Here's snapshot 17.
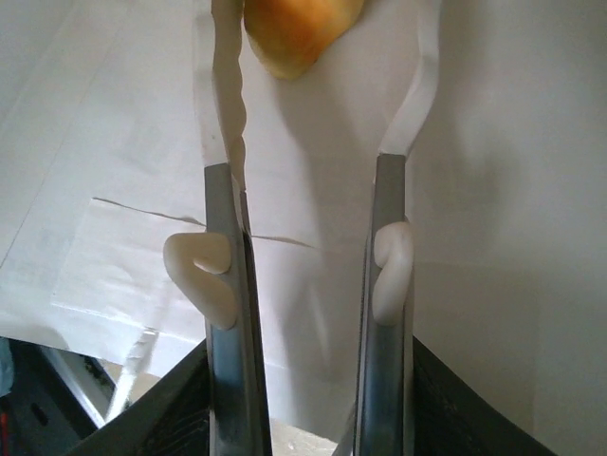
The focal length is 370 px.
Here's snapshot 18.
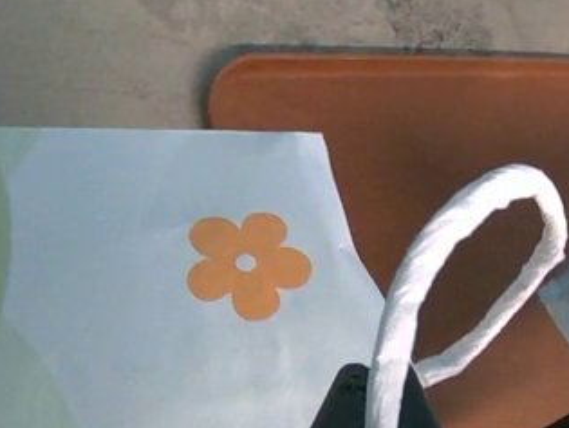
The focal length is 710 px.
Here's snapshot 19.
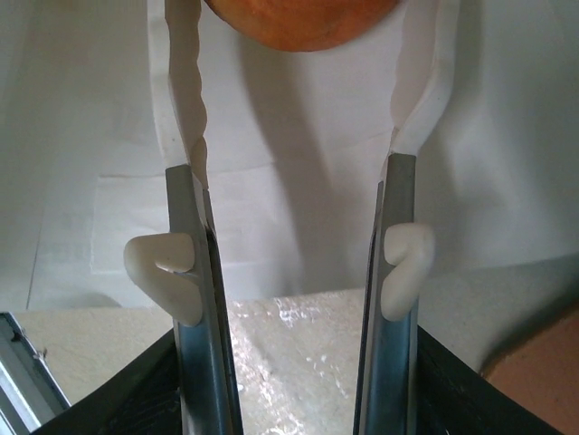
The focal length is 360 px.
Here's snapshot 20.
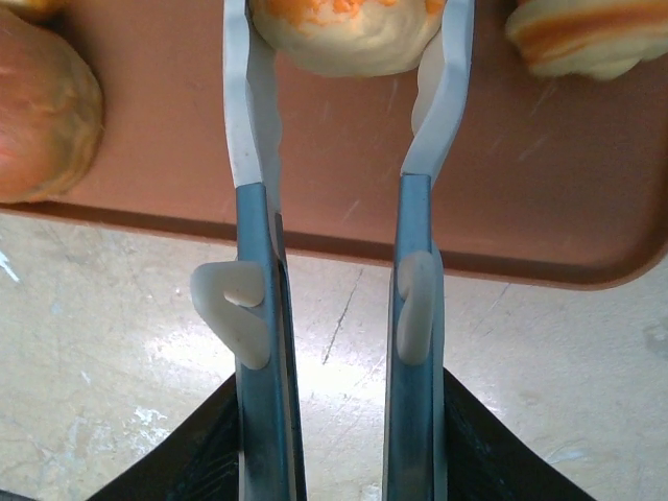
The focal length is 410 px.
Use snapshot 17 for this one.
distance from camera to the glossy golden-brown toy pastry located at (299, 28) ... 16.1 centimetres
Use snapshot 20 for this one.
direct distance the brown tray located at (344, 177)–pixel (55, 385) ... 21.3 centimetres
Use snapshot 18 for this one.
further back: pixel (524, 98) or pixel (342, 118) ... Pixel (524, 98)
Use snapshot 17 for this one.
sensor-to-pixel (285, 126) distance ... 18.6 centimetres
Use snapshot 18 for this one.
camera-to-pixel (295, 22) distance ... 40.5 centimetres
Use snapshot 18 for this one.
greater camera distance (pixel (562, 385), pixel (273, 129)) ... Pixel (562, 385)
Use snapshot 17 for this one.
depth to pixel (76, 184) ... 21.9 centimetres
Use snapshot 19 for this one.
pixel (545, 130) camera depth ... 17.2 centimetres
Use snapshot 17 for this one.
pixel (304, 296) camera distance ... 18.6 centimetres
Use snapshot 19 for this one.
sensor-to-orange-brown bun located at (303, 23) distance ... 15.4 centimetres
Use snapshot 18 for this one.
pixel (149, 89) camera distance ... 34.7 centimetres
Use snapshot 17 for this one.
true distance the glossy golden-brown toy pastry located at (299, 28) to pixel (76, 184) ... 15.8 centimetres
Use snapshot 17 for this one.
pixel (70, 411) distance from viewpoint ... 21.9 centimetres
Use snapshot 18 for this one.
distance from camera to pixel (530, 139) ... 48.0 centimetres
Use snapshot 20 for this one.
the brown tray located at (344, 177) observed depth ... 19.2 centimetres
